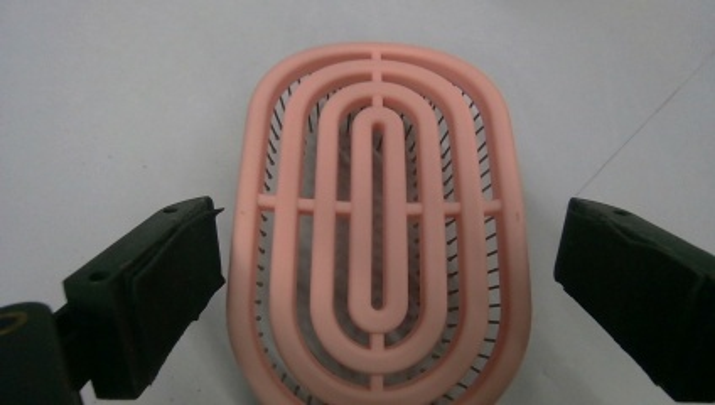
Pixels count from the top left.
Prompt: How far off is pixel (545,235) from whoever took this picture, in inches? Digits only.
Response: 5.2

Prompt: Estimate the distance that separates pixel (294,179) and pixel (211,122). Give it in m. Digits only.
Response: 0.059

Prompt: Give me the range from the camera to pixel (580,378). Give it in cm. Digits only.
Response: 11.9

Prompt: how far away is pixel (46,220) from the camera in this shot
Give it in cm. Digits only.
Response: 12.3

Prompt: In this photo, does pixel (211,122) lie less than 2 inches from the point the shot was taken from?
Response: nope

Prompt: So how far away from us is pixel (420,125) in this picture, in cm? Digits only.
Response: 10.6

